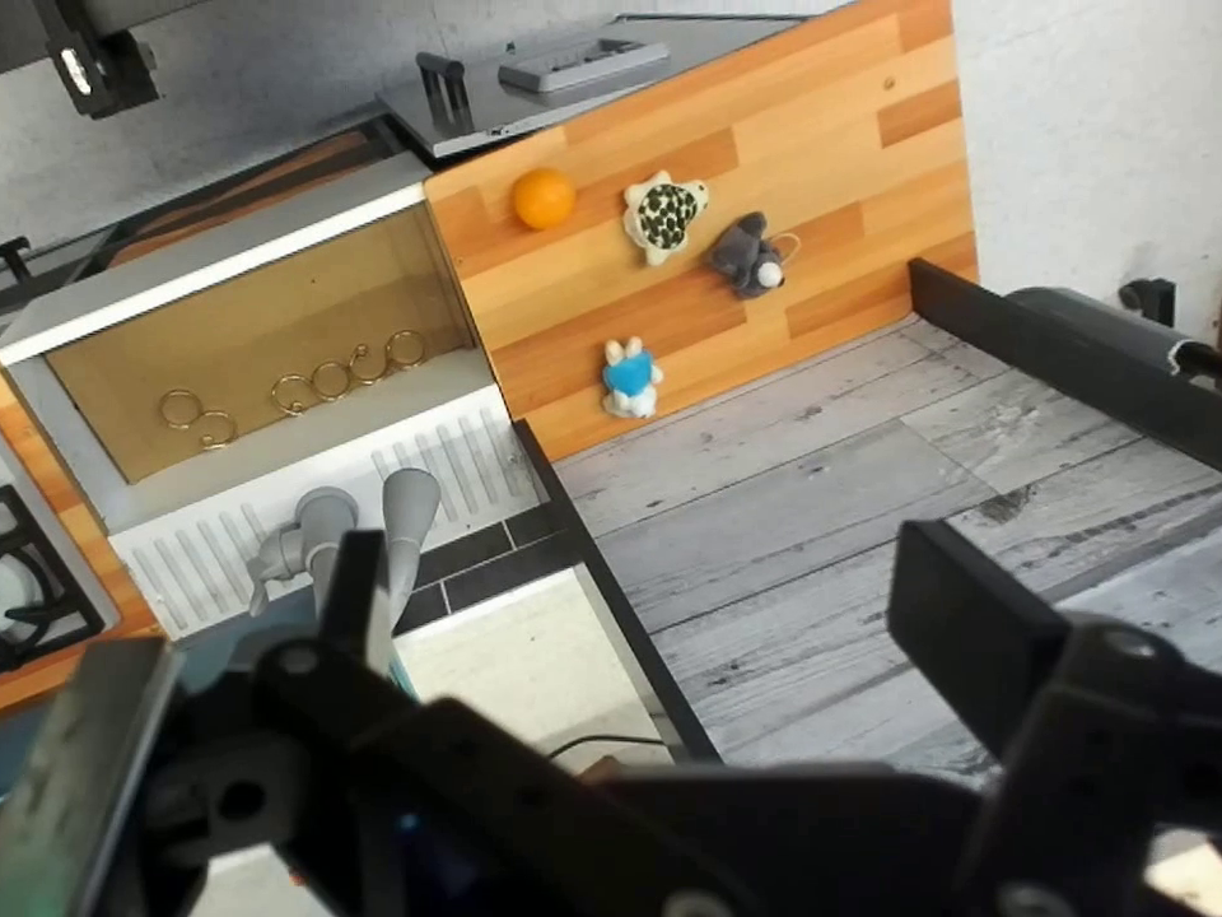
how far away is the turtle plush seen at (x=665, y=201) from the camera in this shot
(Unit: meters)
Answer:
About 0.714 meters.
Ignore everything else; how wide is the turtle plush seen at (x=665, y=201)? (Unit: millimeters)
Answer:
About 69 millimeters.
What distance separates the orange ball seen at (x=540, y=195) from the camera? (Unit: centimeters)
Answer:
About 67.8 centimeters.
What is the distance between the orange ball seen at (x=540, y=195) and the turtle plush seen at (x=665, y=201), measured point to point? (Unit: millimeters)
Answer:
About 104 millimeters.
